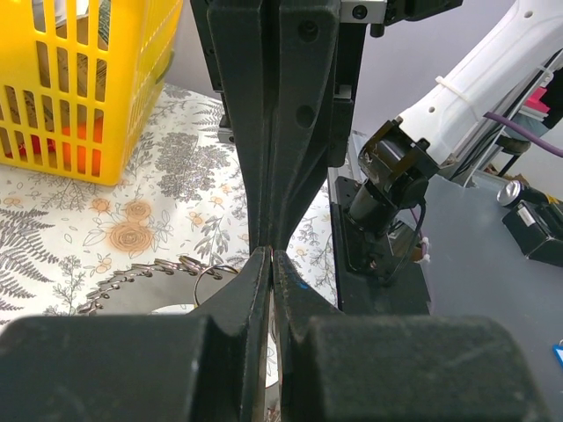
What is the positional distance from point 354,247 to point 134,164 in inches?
11.98

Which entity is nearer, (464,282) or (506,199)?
(464,282)

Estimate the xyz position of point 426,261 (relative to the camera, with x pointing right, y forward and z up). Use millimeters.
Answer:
(217, 492, -68)

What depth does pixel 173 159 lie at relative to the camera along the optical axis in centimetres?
47.5

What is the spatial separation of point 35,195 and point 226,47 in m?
0.33

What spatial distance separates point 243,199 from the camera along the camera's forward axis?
0.46 m

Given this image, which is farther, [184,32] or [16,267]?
[184,32]

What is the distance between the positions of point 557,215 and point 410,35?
1.339 feet

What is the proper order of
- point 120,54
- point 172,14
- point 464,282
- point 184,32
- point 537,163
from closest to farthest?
point 120,54 → point 172,14 → point 464,282 → point 184,32 → point 537,163

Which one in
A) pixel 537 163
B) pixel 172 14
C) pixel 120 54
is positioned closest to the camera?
pixel 120 54

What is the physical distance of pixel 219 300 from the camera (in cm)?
8.8

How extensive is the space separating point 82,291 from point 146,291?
5.4cm

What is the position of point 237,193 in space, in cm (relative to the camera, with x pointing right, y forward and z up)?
(-5.1, 46.6, 2.7)

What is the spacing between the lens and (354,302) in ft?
1.30

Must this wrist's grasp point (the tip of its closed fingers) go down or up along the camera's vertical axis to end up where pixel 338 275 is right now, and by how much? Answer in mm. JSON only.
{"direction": "down", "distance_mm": 57}

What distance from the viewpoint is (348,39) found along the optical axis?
0.504 ft

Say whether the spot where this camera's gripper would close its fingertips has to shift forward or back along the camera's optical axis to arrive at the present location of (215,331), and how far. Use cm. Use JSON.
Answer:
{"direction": "back", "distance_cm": 11.4}

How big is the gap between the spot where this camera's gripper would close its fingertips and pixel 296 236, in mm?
296

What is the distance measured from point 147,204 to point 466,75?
38.1 cm

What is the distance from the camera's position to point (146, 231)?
14.65 inches

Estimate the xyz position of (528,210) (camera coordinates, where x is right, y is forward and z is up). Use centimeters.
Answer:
(45.5, 61.2, 0.6)

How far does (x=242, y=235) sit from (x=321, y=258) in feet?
0.33

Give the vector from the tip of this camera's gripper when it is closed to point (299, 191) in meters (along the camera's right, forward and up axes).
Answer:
(0.014, 0.027, 0.030)

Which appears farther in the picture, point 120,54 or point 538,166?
point 538,166

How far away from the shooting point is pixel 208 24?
0.14 meters

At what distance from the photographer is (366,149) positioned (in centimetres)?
43.0

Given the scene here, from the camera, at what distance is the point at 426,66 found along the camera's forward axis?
63.6 cm
